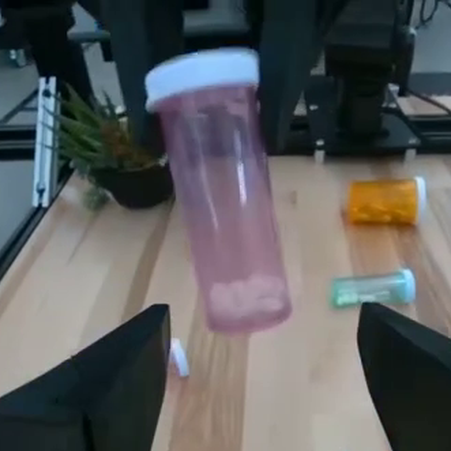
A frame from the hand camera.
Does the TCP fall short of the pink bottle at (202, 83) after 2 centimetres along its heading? No
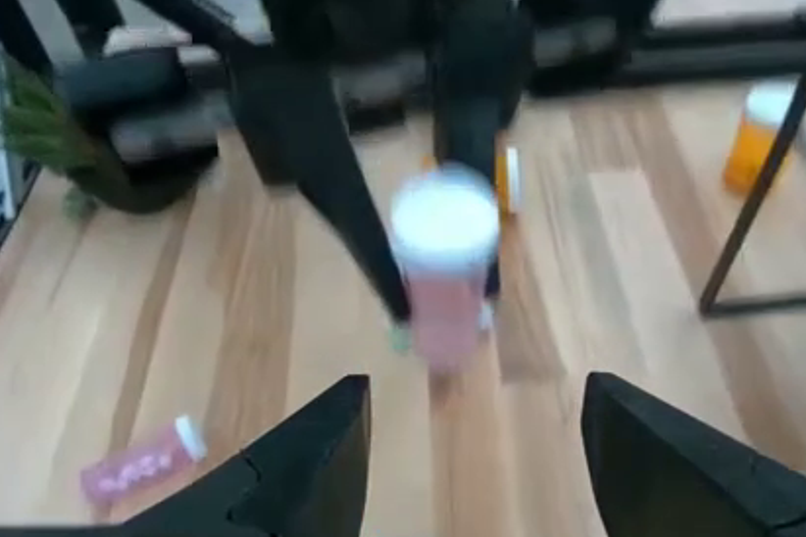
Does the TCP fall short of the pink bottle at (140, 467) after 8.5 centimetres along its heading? Yes
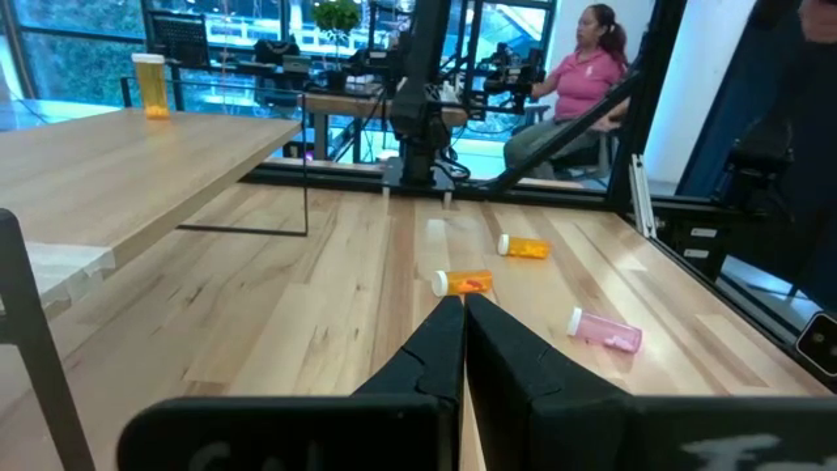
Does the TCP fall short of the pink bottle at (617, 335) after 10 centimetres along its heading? Yes
